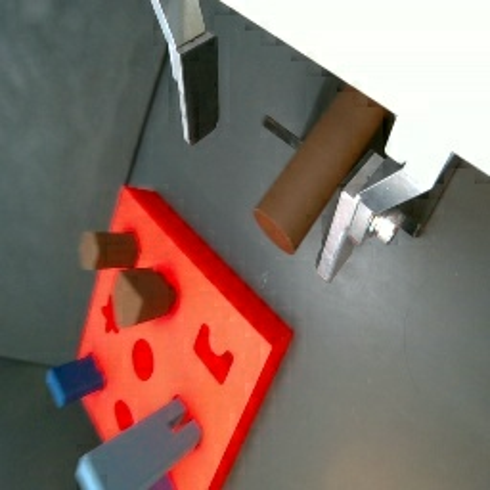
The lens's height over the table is 28 cm.
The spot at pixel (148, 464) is 11 cm above the table.
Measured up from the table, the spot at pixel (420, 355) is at 0 cm.
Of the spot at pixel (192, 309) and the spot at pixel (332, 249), the spot at pixel (192, 309) is lower.
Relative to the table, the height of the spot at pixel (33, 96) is 10 cm.
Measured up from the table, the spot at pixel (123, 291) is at 10 cm.
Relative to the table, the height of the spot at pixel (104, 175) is 3 cm.
